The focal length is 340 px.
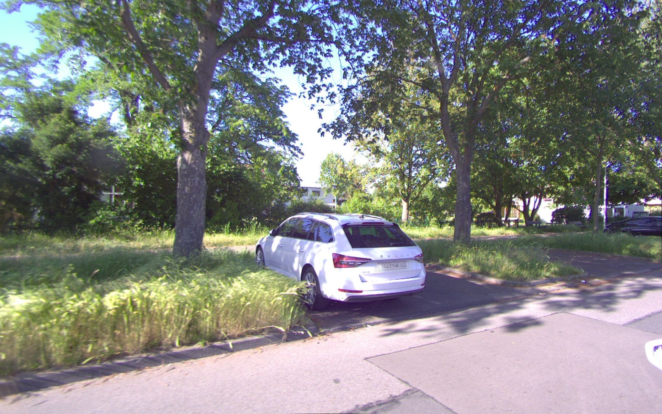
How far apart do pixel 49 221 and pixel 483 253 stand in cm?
1519

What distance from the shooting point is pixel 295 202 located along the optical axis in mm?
19338

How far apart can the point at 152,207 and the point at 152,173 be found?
1463mm

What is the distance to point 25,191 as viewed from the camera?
531 inches

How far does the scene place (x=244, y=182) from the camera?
16.1 metres

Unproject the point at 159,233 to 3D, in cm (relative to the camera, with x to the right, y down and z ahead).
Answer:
(-713, 95, 1390)

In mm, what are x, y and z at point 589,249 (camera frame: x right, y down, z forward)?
(9936, 1486, 13187)

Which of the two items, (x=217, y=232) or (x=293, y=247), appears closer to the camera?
(x=293, y=247)

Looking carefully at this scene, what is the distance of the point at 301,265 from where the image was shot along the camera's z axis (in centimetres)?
582

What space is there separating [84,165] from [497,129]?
14.8 metres

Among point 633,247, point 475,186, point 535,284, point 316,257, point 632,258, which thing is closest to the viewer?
point 316,257

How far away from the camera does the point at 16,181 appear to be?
12.5 meters

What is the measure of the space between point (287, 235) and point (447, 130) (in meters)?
6.49

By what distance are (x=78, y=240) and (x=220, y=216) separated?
5369 millimetres

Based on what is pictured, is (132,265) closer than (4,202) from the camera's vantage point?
Yes

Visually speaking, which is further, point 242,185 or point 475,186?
point 475,186

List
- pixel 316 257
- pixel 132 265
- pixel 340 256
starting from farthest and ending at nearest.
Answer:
1. pixel 132 265
2. pixel 316 257
3. pixel 340 256

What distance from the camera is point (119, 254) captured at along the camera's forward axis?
20.7 feet

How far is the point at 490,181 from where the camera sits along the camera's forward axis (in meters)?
26.1

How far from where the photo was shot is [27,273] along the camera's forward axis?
16.2 ft

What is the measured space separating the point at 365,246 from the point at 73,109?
49.3 feet

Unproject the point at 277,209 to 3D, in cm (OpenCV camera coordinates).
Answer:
(-280, -1, 1694)

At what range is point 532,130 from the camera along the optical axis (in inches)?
487
